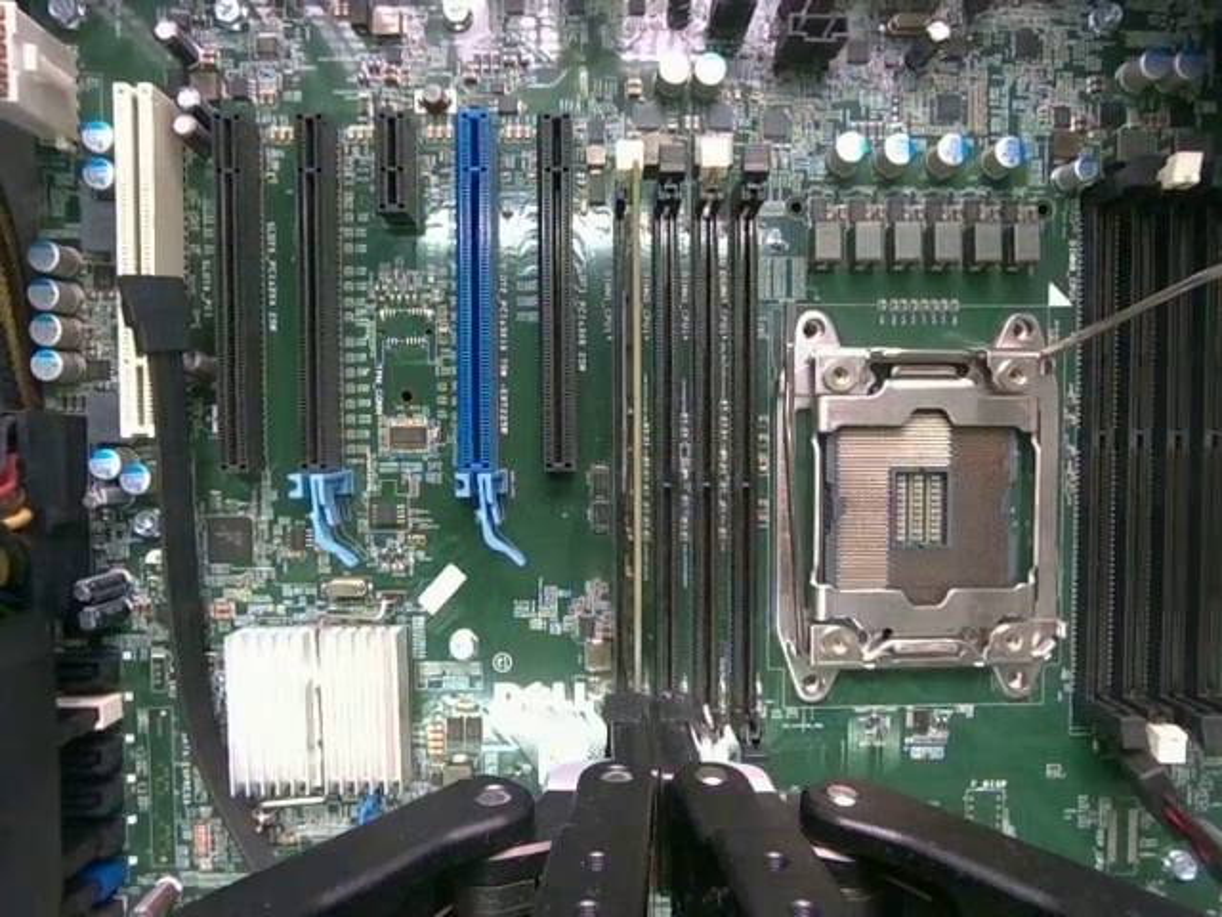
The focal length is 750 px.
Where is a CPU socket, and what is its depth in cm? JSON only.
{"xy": [919, 526], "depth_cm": 19.9}
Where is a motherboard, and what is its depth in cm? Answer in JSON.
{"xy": [621, 329], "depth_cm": 19.7}
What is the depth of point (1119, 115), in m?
0.200
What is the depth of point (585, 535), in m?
0.199
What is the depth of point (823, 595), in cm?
19.7
